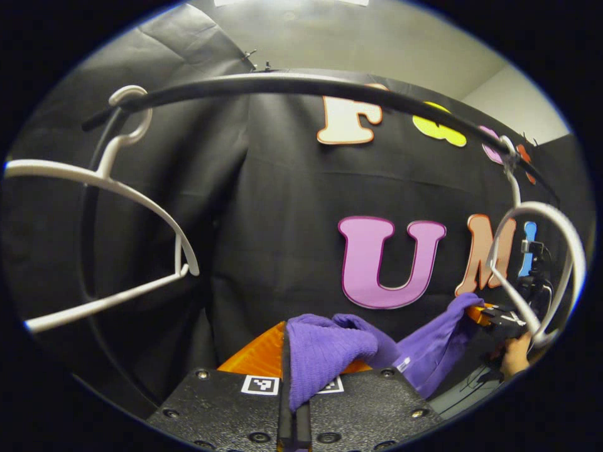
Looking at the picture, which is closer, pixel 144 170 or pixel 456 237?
pixel 144 170

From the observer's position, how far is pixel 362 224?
19.76 inches

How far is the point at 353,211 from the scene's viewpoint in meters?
0.508

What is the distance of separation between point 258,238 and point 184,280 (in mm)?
212

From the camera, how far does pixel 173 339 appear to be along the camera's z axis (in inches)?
12.38

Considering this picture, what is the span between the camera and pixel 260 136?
0.523 meters

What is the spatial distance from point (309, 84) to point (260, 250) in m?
0.437

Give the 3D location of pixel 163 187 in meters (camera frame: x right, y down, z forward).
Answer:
(-0.242, -0.079, 0.288)

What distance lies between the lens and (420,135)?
50.6 centimetres

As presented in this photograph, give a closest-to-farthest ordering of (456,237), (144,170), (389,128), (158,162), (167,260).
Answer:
(144,170), (158,162), (167,260), (456,237), (389,128)

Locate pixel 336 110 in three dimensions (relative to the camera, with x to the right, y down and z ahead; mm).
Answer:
(117, -420, 536)

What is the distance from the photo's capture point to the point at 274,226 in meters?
0.499

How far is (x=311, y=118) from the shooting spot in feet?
1.787

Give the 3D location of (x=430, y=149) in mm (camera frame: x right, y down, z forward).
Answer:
(411, -278, 497)

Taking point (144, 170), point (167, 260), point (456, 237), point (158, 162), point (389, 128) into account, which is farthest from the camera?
point (389, 128)

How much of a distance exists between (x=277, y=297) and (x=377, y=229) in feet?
1.057

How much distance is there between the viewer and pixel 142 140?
8.71 inches

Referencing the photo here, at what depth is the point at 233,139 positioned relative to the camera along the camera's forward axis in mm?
463

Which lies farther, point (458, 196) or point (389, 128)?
point (389, 128)

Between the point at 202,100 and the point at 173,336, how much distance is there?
62.1cm

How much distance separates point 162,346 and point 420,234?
0.707 metres

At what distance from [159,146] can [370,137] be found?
0.537 metres
